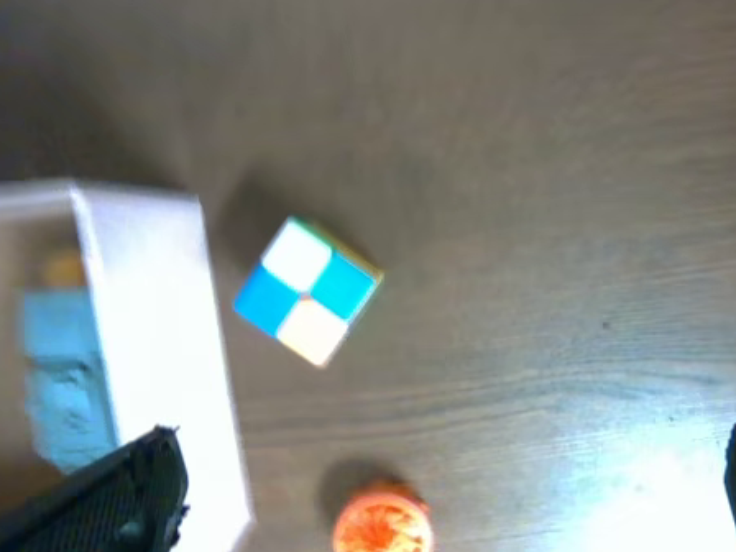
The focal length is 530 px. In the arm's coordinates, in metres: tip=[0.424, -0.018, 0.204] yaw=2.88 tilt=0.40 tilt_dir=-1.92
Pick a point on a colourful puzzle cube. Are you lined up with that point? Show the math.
Colourful puzzle cube: at (308, 289)
Where the gripper would land: (427, 315)
Offset right in the image ≈ -0.057 m
Offset up in the image ≈ 0.019 m
Image right, in the arm's axes = (cos(yaw), sin(yaw)) = (cos(2.88), sin(2.88)) = (-0.966, 0.259)
Image up, in the arm's axes = (-sin(yaw), cos(yaw)) = (-0.259, -0.966)
Move = offset right × image right + offset up × image up = -0.057 × (-0.966, 0.259) + 0.019 × (-0.259, -0.966) = (0.050, -0.033) m
Goal = tip + move = (0.424, -0.018) + (0.050, -0.033) = (0.474, -0.051) m
Length of the move = √(0.050² + (-0.033)²) = 0.060 m
Lined up (within 0.02 m)? 0.060 ≥ 0.02, so no
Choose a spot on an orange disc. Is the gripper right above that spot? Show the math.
Orange disc: at (381, 534)
Where the gripper would land: (427, 315)
Offset right in the image ≈ -0.024 m
Offset up in the image ≈ -0.115 m
Image right, in the arm's axes = (cos(yaw), sin(yaw)) = (cos(2.88), sin(2.88)) = (-0.966, 0.259)
Image up, in the arm's axes = (-sin(yaw), cos(yaw)) = (-0.259, -0.966)
Move = offset right × image right + offset up × image up = -0.024 × (-0.966, 0.259) + (-0.115) × (-0.259, -0.966) = (0.053, 0.105) m
Goal = tip + move = (0.424, -0.018) + (0.053, 0.105) = (0.477, 0.087) m
Length of the move = √(0.053² + 0.105²) = 0.118 m
Lined up (within 0.02 m)? 0.118 ≥ 0.02, so no
